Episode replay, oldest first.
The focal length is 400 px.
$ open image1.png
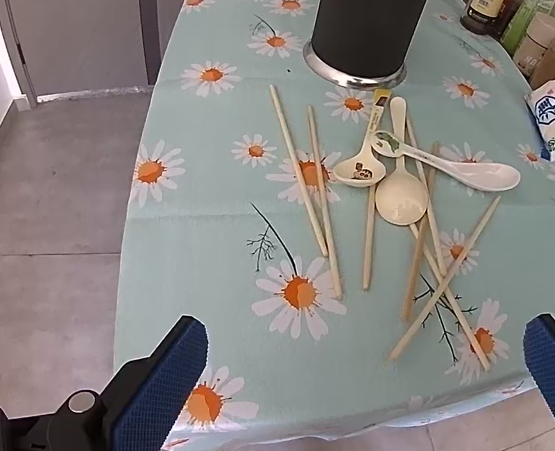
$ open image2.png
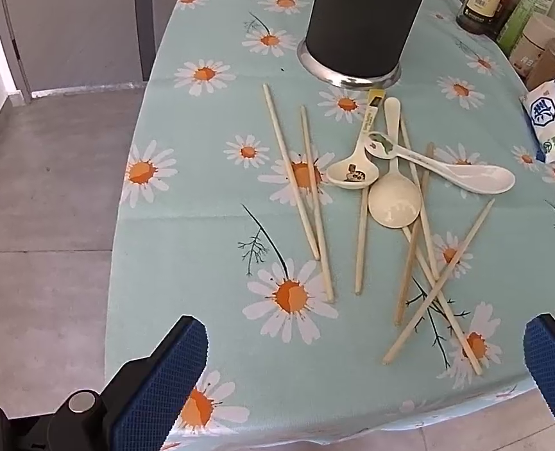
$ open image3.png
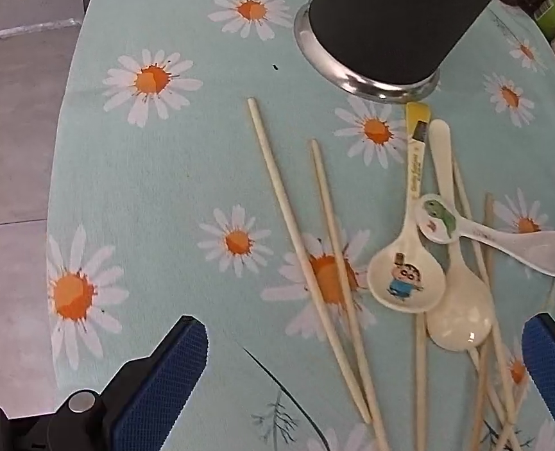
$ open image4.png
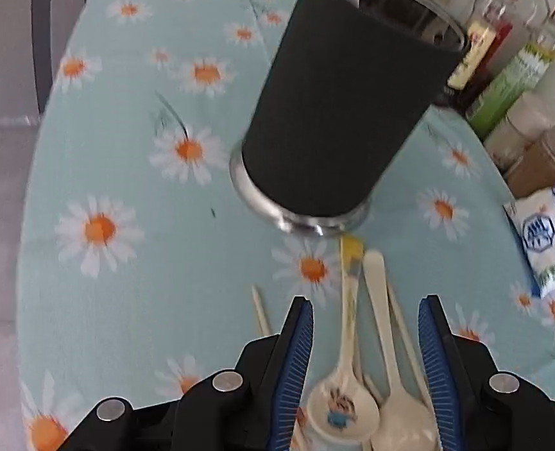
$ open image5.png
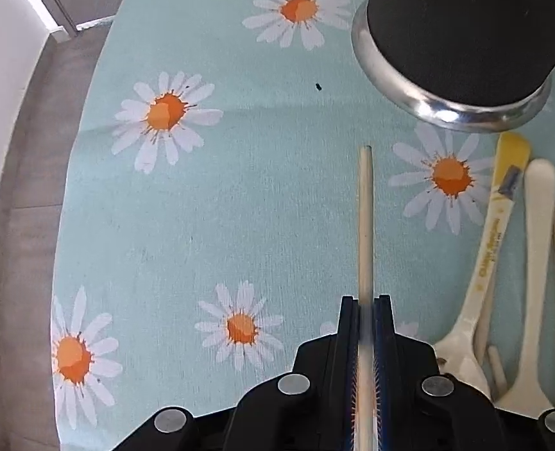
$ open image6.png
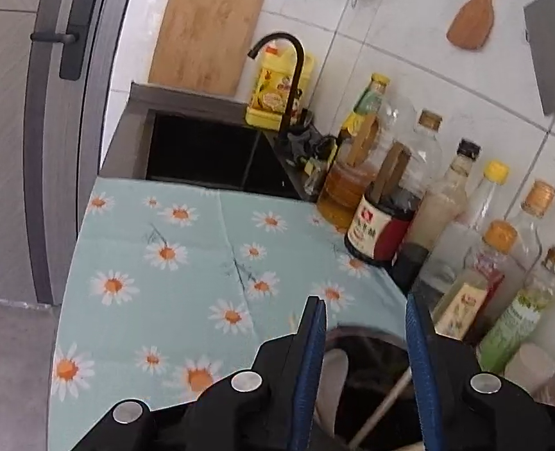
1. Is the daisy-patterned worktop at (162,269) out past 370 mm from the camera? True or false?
True
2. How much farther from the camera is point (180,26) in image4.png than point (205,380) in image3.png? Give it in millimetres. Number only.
231
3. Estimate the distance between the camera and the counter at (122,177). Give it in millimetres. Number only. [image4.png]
273
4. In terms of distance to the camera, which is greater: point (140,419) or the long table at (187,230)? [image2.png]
long table at (187,230)
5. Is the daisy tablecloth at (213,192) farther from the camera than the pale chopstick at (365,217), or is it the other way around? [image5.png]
daisy tablecloth
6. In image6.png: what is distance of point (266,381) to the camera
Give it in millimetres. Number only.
83
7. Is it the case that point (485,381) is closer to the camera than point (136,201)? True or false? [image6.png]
True
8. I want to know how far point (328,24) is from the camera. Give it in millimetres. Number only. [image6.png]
1041
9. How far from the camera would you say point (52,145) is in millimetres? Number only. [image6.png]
1056
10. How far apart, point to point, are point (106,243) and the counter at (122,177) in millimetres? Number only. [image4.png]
54
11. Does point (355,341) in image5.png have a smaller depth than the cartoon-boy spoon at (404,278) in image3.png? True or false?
True
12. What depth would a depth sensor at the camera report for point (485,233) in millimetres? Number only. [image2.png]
305
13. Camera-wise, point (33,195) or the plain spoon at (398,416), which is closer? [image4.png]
plain spoon at (398,416)
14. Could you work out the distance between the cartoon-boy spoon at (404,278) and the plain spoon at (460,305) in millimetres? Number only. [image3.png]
35
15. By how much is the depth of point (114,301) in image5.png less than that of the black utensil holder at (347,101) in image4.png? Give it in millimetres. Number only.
29
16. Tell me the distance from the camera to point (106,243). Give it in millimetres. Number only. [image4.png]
243
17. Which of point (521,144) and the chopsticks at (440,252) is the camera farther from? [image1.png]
point (521,144)
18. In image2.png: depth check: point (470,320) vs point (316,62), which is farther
point (316,62)
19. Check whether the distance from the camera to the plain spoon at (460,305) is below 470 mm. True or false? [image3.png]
True
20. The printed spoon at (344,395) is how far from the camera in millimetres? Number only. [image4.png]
221
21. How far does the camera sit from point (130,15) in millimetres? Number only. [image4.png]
396
